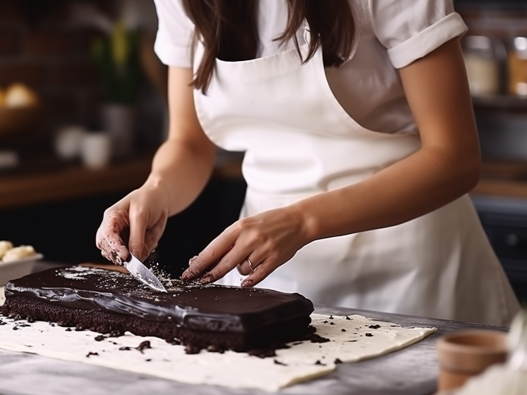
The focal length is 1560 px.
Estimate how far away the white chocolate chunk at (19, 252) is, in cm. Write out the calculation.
Edges: (1, 258), (35, 250)
Real size ≈ 5.5 cm
Size in pixels = √((35 - 1)² + (258 - 250)²) = 35 px
Depth = focal length · real size / size in pixels = 1560 · 5.5 / 35 = 245.1 cm
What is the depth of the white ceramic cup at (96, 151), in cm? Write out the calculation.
Edges: (96, 132), (96, 170)
Real size ≈ 9.0 cm
Size in pixels = 170 - 132 = 38 px
Depth = focal length · real size / size in pixels = 1560 · 9.0 / 38 = 369.5 cm
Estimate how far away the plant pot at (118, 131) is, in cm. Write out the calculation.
Edges: (117, 103), (117, 156)
Real size ≈ 13.5 cm
Size in pixels = 156 - 103 = 53 px
Depth = focal length · real size / size in pixels = 1560 · 13.5 / 53 = 397.4 cm
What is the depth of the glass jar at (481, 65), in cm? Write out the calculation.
Edges: (476, 35), (487, 96)
Real size ≈ 14.7 cm
Size in pixels = √((487 - 476)² + (96 - 35)²) = 62 px
Depth = focal length · real size / size in pixels = 1560 · 14.7 / 62 = 369.9 cm
